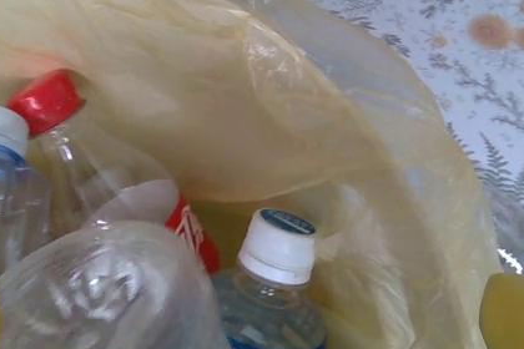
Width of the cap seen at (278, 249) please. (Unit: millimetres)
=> Approximately 29 millimetres.
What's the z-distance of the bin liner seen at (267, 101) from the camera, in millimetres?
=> Approximately 161 millimetres.
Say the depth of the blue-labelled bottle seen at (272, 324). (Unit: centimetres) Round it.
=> Approximately 19 centimetres.
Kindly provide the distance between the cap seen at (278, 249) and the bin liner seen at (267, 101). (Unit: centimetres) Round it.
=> Approximately 7 centimetres.
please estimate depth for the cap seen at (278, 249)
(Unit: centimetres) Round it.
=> Approximately 19 centimetres.
